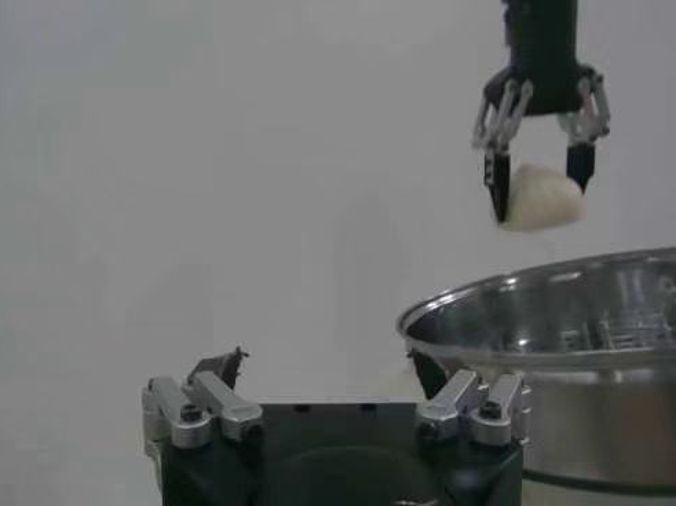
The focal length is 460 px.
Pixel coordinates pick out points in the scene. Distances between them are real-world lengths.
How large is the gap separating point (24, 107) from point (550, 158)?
2.479ft

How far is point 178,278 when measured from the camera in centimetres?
59.7

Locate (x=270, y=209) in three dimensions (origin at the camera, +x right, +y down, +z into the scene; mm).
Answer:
(-94, -60, 625)

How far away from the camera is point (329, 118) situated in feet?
2.11

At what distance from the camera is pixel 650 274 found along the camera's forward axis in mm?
439

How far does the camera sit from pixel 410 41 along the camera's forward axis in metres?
0.68

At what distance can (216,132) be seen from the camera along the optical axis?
0.60 meters

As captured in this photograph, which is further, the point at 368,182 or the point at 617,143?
the point at 617,143

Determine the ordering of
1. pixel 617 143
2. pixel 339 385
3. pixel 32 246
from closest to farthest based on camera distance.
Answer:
pixel 32 246, pixel 339 385, pixel 617 143

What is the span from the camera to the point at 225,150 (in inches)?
23.92

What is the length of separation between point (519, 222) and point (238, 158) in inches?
14.61

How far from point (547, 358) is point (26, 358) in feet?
2.00

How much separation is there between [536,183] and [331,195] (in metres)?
0.30

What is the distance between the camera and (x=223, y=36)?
60.4 cm

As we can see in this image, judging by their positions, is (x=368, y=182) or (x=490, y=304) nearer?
(x=490, y=304)

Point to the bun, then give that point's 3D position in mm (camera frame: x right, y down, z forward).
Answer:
(543, 197), at (172, -47, 397)

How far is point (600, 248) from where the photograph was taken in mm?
769

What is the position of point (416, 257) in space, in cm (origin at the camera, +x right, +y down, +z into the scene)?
(11.4, 0.7, 68.1)
